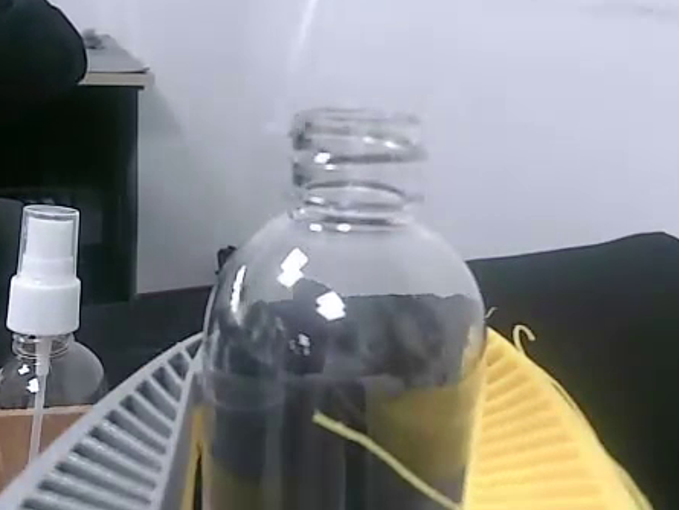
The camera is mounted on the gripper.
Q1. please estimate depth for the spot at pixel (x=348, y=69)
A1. Close to 1.24 metres.

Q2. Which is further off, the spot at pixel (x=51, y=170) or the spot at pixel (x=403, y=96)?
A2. The spot at pixel (x=51, y=170) lies farther out.

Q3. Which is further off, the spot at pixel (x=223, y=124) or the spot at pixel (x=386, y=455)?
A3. That's the spot at pixel (x=223, y=124).

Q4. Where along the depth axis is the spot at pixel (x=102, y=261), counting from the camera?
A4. Its depth is about 1.70 metres.

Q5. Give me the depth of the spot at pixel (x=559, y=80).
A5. Maybe 0.82 metres.

